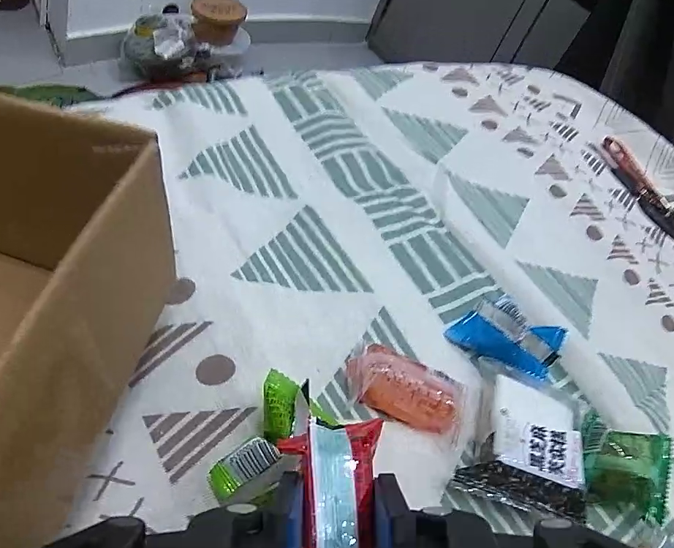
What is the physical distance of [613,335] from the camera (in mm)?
327

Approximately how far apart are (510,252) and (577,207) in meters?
0.109

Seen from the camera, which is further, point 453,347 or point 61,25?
point 61,25

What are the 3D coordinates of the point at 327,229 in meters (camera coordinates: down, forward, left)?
(-0.026, 0.317, 0.006)

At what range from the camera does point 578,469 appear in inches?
8.71

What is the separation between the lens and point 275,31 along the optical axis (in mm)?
1407

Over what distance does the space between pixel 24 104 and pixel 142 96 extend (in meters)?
0.187

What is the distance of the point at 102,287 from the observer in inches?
6.33

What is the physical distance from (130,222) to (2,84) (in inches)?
47.18

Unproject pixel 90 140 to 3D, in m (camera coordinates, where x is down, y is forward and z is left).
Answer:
(-0.051, 0.182, 0.090)

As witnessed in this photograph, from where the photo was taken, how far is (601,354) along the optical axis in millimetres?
307

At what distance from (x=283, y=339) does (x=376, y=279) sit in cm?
7.2

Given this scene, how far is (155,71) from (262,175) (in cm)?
95.3

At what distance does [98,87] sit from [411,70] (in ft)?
2.921

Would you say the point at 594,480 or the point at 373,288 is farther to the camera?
the point at 373,288

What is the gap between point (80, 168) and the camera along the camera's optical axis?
191 millimetres

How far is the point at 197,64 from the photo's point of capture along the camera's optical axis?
3.811 ft

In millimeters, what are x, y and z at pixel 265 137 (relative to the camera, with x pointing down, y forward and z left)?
(-93, 361, 48)

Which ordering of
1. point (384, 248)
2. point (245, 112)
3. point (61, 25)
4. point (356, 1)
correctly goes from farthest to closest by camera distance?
point (356, 1), point (61, 25), point (245, 112), point (384, 248)

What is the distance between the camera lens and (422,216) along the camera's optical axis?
35.3 cm

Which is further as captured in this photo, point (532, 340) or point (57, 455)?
point (532, 340)

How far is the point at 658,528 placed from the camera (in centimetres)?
23.3

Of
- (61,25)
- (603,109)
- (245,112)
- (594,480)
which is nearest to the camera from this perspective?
(594,480)
